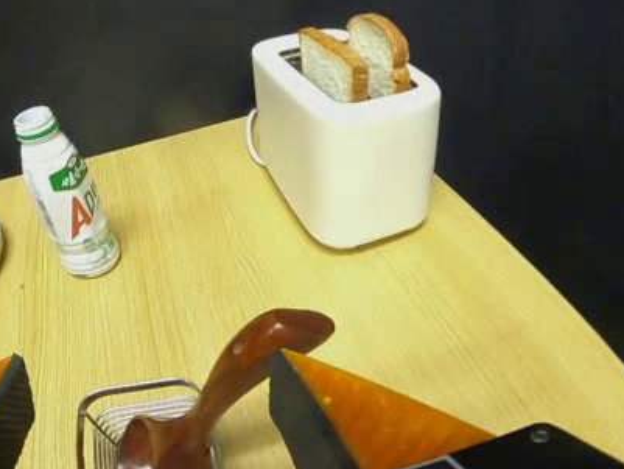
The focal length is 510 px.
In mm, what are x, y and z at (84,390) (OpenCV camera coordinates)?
(-173, 154, 368)

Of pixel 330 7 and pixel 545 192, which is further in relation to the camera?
pixel 545 192

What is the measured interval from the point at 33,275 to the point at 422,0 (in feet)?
2.38

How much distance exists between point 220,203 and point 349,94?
0.756ft

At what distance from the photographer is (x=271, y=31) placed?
68.9 cm

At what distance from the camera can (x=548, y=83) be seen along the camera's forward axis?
76.5cm

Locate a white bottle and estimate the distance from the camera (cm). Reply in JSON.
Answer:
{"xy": [67, 197], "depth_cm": 40.5}

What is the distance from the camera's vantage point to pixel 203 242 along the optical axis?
51.1 centimetres

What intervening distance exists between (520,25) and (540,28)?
41mm

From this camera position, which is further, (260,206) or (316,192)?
(260,206)

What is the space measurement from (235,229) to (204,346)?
0.535 feet

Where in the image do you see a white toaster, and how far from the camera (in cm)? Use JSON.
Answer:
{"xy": [347, 156], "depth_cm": 40.0}

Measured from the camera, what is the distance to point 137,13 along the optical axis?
0.59 meters

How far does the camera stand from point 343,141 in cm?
39.0

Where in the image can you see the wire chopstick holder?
(100,444)

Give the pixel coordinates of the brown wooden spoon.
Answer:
(229, 374)

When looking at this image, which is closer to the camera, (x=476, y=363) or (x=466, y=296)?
(x=476, y=363)

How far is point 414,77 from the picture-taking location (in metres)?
0.42

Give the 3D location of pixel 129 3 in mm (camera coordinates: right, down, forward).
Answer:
(-234, -355, 580)

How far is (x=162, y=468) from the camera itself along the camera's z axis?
0.24 metres

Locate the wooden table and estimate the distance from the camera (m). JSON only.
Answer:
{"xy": [509, 351], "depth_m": 0.383}

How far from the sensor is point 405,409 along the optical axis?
126 millimetres
